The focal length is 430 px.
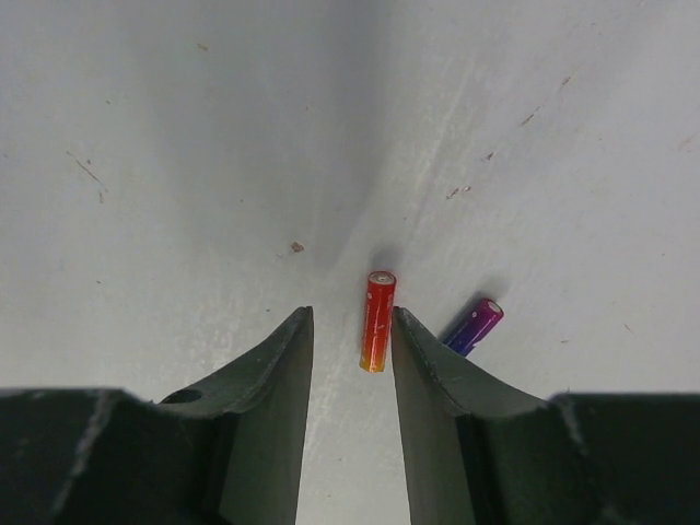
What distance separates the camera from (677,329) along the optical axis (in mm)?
179

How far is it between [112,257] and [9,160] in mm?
41

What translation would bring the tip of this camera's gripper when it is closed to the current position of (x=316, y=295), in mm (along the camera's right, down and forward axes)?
(-13, -5, 13)

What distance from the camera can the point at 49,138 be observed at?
12.7 centimetres

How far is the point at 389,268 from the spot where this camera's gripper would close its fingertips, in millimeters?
22

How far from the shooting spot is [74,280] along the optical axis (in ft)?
0.507

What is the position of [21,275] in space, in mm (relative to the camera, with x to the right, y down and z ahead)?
(-121, 3, 153)

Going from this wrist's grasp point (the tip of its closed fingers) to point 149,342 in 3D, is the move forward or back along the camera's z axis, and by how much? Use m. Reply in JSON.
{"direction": "forward", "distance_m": 0.023}

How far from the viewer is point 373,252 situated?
0.153m

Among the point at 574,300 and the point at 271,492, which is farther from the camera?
the point at 574,300

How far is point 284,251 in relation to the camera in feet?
0.497

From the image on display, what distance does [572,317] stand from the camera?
17.4 cm

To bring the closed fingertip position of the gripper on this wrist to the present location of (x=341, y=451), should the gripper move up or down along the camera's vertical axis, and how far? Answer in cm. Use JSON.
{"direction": "down", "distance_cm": 7.7}

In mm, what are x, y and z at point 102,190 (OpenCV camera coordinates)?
(-82, -24, 137)

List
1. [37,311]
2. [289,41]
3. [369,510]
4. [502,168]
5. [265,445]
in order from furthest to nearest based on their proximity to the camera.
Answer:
[369,510]
[37,311]
[502,168]
[289,41]
[265,445]

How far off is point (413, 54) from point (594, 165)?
0.230ft

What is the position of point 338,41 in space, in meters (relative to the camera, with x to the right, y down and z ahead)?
(-0.005, -0.062, 0.117)

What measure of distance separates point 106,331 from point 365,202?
115 millimetres

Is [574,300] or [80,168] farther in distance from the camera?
[574,300]

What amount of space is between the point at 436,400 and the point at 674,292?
149mm

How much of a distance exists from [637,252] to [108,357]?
212mm

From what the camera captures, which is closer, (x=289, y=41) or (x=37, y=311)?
(x=289, y=41)

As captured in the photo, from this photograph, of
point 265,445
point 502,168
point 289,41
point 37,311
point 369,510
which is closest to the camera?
point 265,445

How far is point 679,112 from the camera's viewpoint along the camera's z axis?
5.15 inches

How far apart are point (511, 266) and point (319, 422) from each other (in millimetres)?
115

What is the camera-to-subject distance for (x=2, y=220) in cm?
14.1

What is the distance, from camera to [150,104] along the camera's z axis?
0.124 meters
